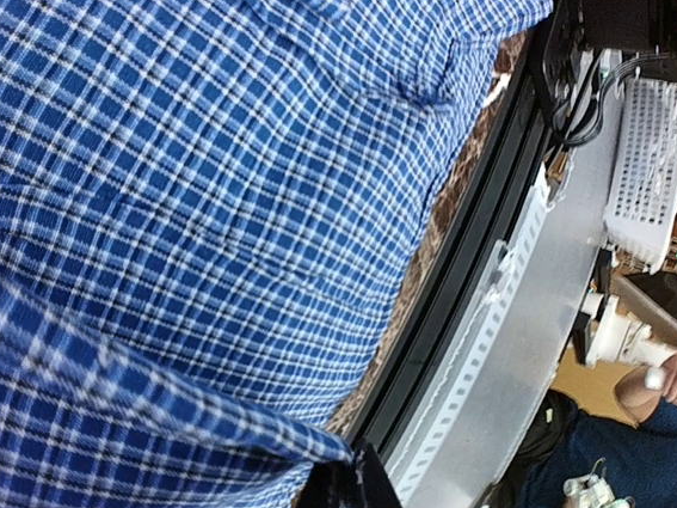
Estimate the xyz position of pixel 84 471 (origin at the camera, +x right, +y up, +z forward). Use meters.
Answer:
(-0.056, -0.049, 0.070)

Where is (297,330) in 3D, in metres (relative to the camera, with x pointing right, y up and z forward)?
(-0.012, -0.022, 0.117)

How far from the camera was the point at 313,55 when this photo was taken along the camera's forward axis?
3.63 inches

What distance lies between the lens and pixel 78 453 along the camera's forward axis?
0.226ft

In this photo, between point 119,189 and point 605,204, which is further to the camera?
point 605,204

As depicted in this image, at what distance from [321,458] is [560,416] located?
2.979 ft

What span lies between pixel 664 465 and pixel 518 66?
92.9cm

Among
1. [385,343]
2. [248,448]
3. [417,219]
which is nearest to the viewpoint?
[248,448]

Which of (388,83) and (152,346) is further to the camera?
(388,83)

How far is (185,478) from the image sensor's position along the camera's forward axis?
8.7 cm

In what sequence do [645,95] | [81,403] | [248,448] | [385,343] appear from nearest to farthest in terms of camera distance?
[81,403], [248,448], [385,343], [645,95]

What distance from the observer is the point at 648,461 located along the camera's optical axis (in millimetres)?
637

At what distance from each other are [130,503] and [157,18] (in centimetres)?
11.1

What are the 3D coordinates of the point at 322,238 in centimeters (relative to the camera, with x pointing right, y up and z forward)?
(-0.4, 0.4, 11.2)

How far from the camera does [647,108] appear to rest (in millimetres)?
460

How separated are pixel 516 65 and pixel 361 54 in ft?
0.465

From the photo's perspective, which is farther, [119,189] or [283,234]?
[283,234]

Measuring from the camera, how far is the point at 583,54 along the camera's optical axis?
0.260 meters

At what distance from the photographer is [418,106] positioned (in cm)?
11.9

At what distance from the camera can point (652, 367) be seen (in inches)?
26.55

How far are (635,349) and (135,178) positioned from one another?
98.0cm

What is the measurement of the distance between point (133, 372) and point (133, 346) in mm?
10

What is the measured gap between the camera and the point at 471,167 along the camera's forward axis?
0.603ft
